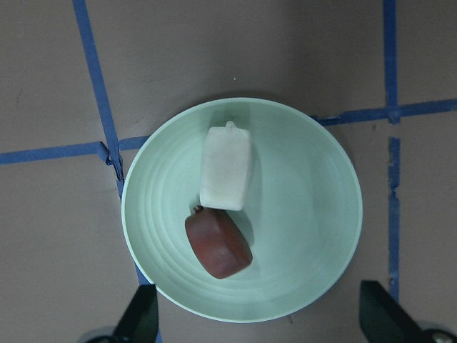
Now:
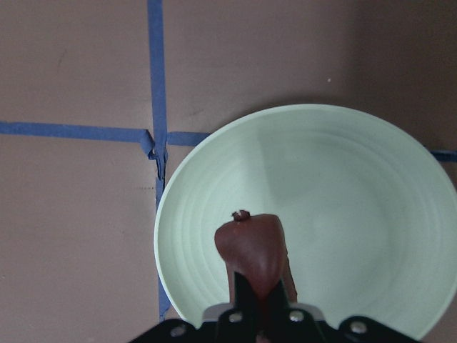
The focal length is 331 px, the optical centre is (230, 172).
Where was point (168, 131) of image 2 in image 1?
[119, 139]
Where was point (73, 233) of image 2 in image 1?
[55, 241]
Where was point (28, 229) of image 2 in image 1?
[14, 246]
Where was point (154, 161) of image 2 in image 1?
[112, 166]
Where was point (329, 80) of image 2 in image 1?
[235, 78]
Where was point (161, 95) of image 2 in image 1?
[107, 111]
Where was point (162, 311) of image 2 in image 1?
hidden
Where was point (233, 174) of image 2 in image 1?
[179, 165]
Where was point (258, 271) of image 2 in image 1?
moved
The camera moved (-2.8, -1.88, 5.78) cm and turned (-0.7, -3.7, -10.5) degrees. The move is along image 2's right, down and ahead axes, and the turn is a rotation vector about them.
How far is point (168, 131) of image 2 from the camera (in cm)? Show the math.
Match in image 1: (119, 139)
Lens distortion: small
Corrected for the turn = (119, 139) rotated by (0.7, 3.7, 10.5) degrees = (150, 118)
Disparity in x = 150 − 168 = -18 px
Pixels from centre = 150 − 230 = -80 px
Depth = (focal length × move right − pixels from centre × move ahead) ÷ disparity = (331 × (-2.8) − (-80) × 5.78) ÷ (-18) = (-926.8 − (-462.4)) ÷ (-18) = -464.4 ÷ (-18) = 25.8 cm
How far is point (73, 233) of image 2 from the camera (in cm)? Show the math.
Match in image 1: (55, 241)
Lens distortion: small
Corrected for the turn = (55, 241) rotated by (0.7, 3.7, 10.5) degrees = (73, 205)
Disparity in y = 205 − 233 = -28 px
Pixels from centre = 205 − 172 = 33 px
Depth = (focal length × move down − pixels from centre × move ahead) ÷ disparity = (331 × (-1.88) − 33 × 5.78) ÷ (-28) = (-622.28 − 190.74) ÷ (-28) = -813.02 ÷ (-28) = 29.0 cm
